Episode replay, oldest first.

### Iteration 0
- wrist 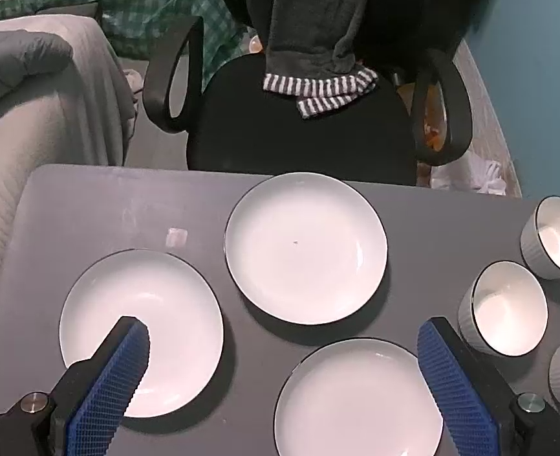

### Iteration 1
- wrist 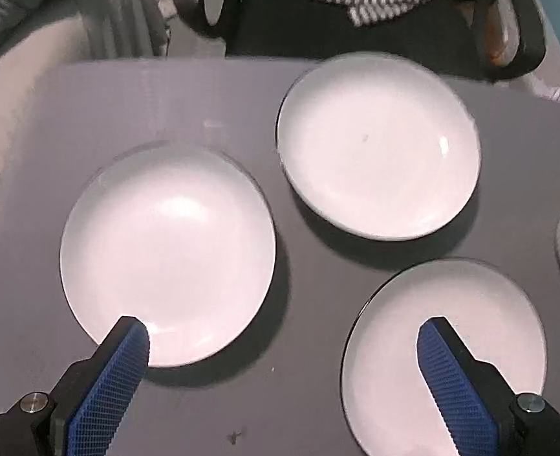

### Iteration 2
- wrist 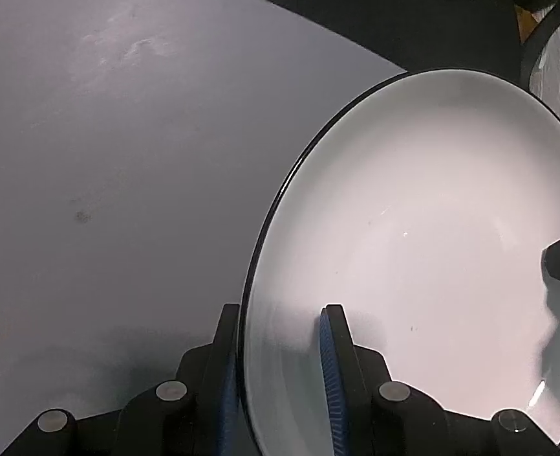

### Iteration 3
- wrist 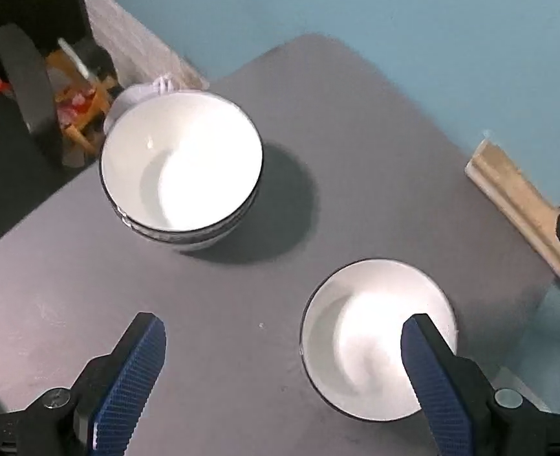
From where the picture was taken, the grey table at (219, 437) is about 10.3in away.
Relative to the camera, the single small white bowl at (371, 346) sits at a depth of 11.5in.
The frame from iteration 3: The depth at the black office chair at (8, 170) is 21.0in.
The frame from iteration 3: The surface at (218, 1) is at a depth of 20.3in.
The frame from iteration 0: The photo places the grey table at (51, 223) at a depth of 18.5in.
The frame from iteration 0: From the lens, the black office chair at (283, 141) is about 31.9in away.
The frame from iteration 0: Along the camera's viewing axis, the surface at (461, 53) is 37.6in out.
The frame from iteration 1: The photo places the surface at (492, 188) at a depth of 14.2in.
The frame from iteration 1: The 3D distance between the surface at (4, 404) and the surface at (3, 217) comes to 7.9in.
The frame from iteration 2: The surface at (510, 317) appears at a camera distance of 5.9in.
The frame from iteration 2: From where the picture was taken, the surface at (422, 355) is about 5.5in away.
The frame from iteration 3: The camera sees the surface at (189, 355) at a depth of 11.0in.
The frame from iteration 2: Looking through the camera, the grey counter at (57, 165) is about 6.5in away.
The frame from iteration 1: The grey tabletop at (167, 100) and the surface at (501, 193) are 14.0in apart.
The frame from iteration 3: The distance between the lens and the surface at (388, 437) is 10.8in.
